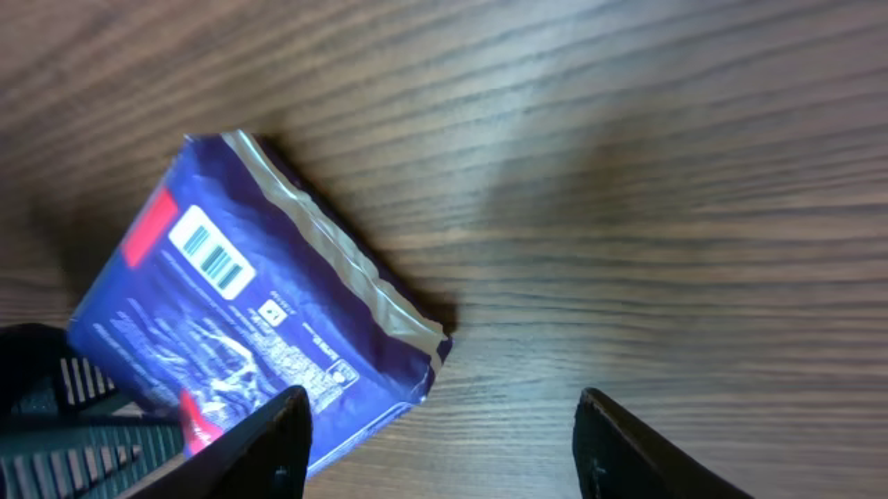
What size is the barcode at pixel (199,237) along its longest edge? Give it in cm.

3cm.

